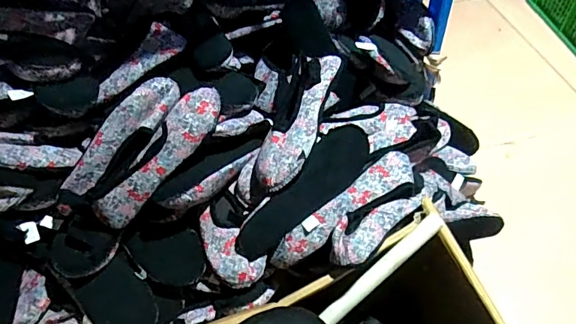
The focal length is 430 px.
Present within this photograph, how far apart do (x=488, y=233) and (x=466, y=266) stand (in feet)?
0.666

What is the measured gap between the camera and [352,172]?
2.328ft

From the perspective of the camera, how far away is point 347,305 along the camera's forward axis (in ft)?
2.002

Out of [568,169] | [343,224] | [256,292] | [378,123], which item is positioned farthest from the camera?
[568,169]

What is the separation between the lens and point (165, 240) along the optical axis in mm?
700

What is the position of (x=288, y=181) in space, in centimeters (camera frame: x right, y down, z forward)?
(0.1, 2.9, 64.0)

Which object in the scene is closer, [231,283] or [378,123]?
[231,283]

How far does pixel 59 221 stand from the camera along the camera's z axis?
2.273ft

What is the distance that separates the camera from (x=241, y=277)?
64.3cm

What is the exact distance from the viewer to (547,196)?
3.454ft

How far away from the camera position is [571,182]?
103.4 centimetres

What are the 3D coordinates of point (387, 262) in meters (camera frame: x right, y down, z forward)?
(0.141, 0.142, 0.614)

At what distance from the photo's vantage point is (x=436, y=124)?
2.337 ft

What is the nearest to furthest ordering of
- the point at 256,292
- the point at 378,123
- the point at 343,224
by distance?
the point at 343,224, the point at 256,292, the point at 378,123

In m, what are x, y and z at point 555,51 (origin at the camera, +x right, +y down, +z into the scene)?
(0.825, -0.341, 1.333)

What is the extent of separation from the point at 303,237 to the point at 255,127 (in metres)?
0.208

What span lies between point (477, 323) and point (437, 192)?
217 millimetres

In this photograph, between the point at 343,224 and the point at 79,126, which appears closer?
the point at 343,224

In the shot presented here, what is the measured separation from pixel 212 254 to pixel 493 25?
1276mm

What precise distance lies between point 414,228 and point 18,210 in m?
0.594

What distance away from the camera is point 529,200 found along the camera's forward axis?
3.532ft

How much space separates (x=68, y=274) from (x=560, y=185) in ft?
3.507

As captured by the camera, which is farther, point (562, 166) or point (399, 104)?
point (562, 166)
